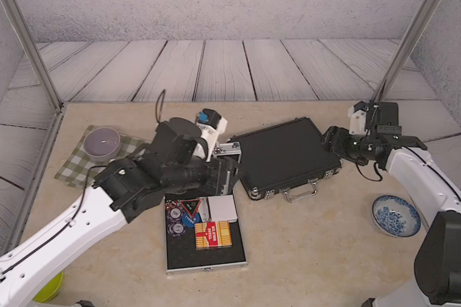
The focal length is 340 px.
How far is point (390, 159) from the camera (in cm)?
62.4
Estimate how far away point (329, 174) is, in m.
0.989
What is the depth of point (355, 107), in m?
0.850
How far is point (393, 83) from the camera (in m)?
1.163
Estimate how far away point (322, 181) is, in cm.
100.6
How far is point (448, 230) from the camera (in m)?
0.450
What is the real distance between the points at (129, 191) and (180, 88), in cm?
78.7
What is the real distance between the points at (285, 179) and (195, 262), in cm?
33.3
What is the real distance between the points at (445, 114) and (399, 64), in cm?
24.7
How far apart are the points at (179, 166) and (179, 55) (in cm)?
67.1
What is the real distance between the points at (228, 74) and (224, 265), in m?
0.631
